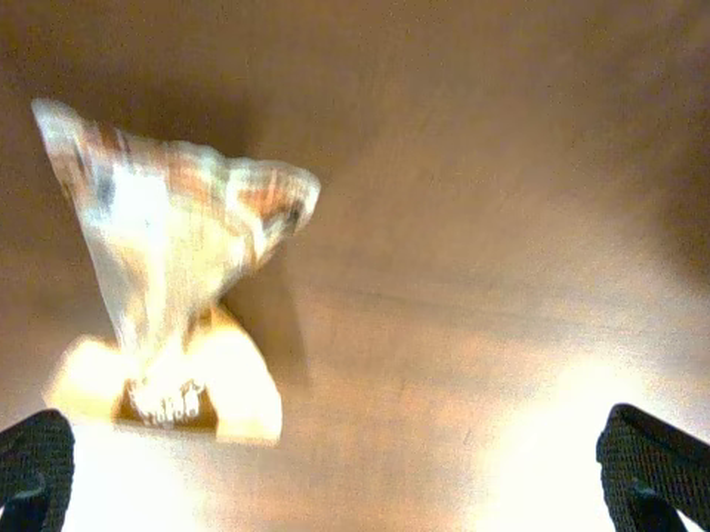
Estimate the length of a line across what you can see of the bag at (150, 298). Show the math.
Physical size ≈ 17.8 cm
Edge pixels: (132, 412), (177, 141)
Size in pixels = sqrt((177 - 132)^2 + (412 - 141)^2) = 275 px
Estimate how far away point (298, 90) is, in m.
0.306
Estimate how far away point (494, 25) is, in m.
0.295
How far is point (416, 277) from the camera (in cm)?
33.4
